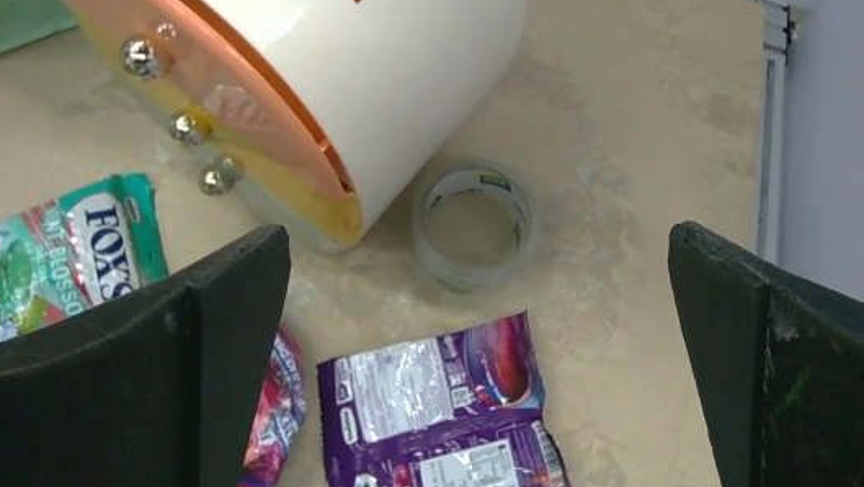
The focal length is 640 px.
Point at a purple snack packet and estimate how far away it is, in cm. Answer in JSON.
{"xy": [441, 451], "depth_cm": 41.5}
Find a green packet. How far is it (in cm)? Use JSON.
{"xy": [82, 249], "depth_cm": 42.9}
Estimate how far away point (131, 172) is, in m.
0.493
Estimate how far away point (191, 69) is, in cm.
30.3
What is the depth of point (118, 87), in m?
0.522
